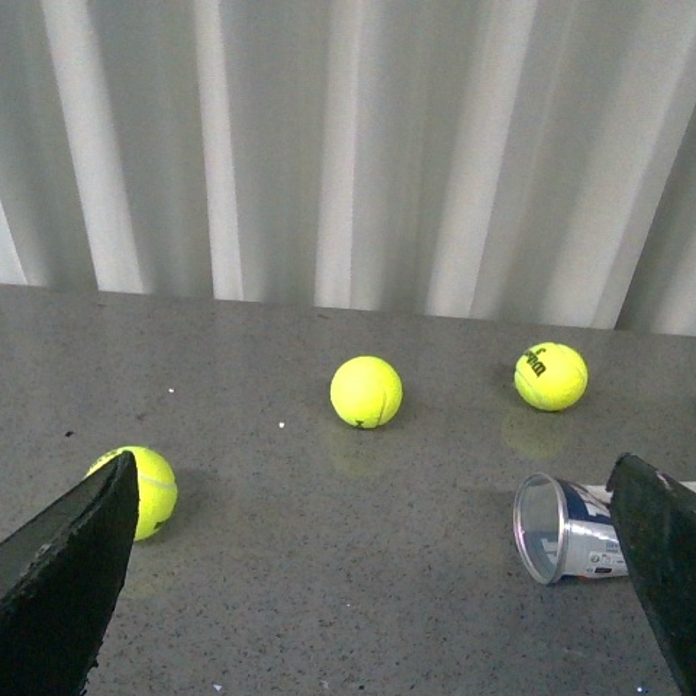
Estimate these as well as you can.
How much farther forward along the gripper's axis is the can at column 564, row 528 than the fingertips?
19.4 centimetres

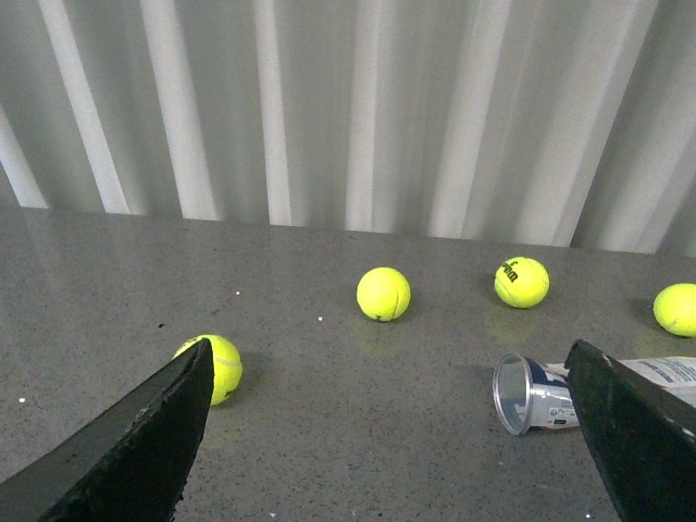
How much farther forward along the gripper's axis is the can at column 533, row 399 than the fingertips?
19.3 centimetres

